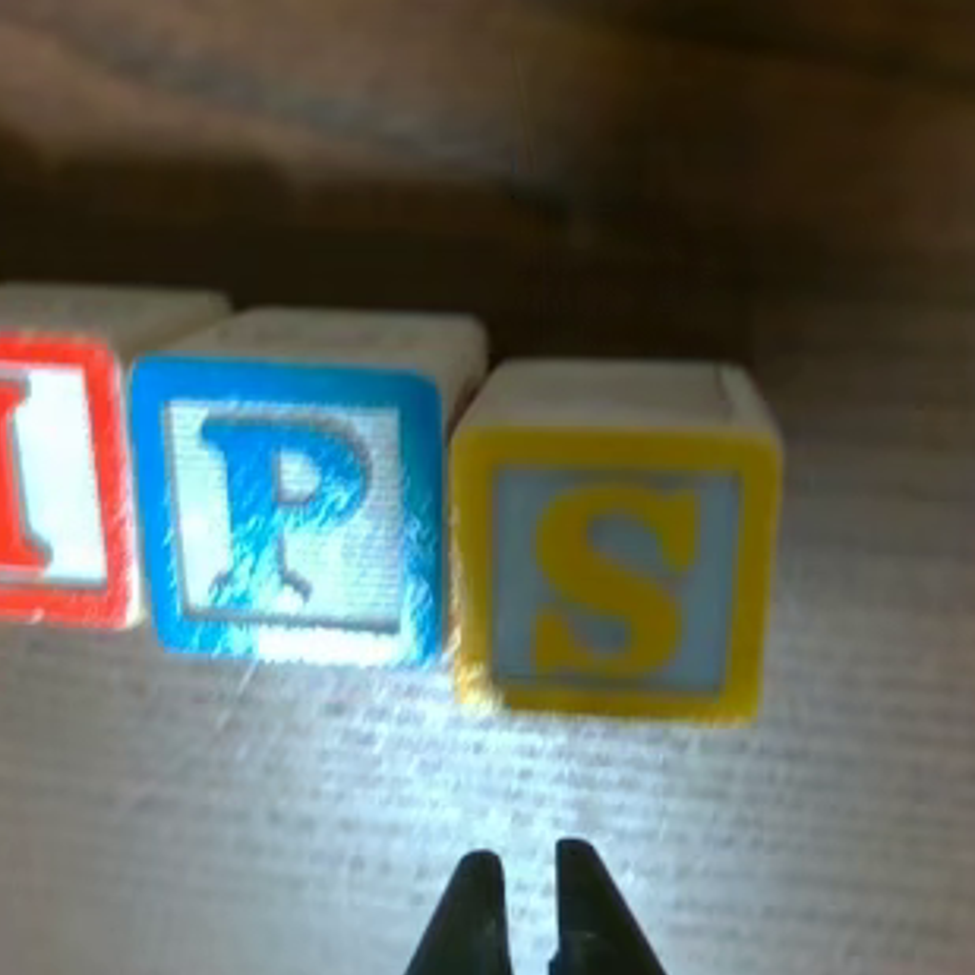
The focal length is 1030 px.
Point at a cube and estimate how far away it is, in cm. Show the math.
Pixel: (620, 452)
Edge pixels: (455, 534), (771, 544)
Size in pixels = √((771 - 455)² + (544 - 534)²) = 316 px
True size ≈ 2.8 cm
Depth = focal length × true size / size in pixels = 1030 × 2.8 / 316 = 9.1 cm
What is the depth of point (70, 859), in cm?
15.5
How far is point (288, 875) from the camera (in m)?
0.151
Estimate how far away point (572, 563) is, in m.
0.094
